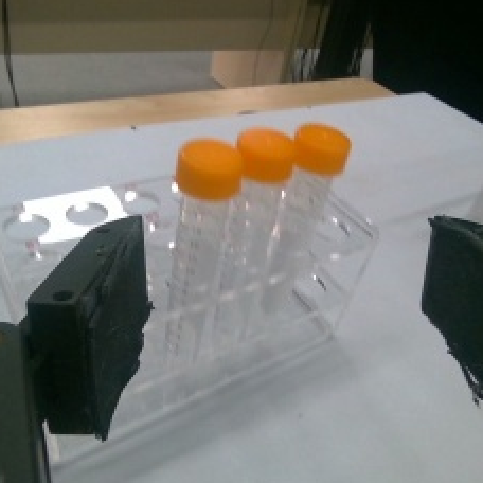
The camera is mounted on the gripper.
Question: The orange cap near [210, 162] — how wide is it in reality?
A) 4.2 cm
B) 0.4 cm
C) 1.9 cm
D) 0.9 cm
Answer: C

Question: What distance is the orange cap near [210, 162] from the camera at?
A) 9.1 cm
B) 14.0 cm
Answer: B

